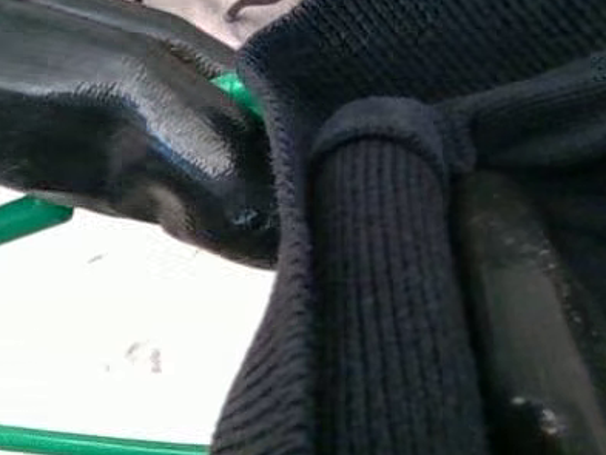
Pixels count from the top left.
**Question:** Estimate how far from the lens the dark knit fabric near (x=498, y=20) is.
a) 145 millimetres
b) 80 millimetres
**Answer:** b) 80 millimetres

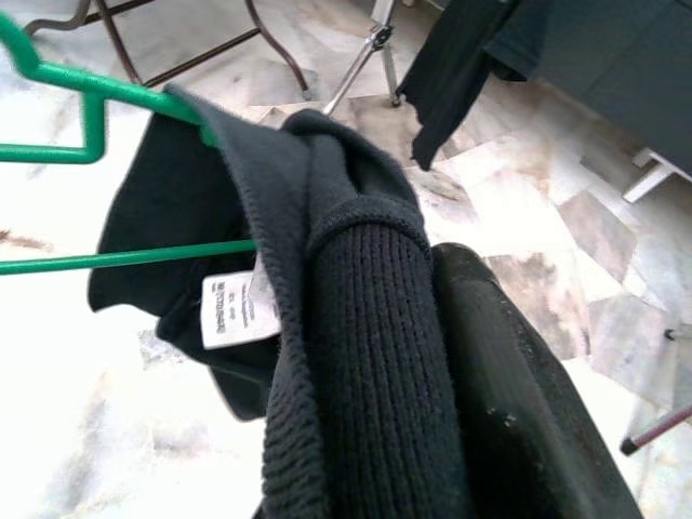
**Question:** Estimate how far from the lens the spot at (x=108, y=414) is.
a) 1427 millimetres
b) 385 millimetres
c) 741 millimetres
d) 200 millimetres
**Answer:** c) 741 millimetres

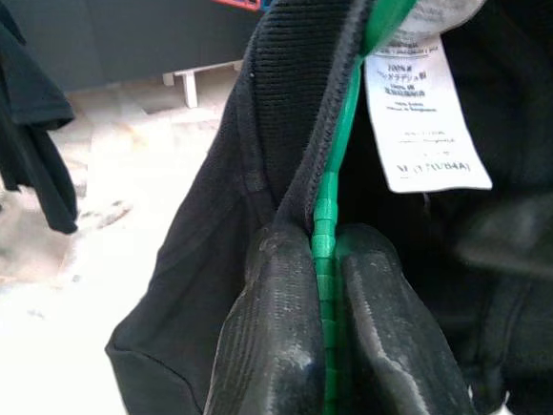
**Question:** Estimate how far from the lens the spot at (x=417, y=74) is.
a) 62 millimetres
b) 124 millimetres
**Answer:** b) 124 millimetres

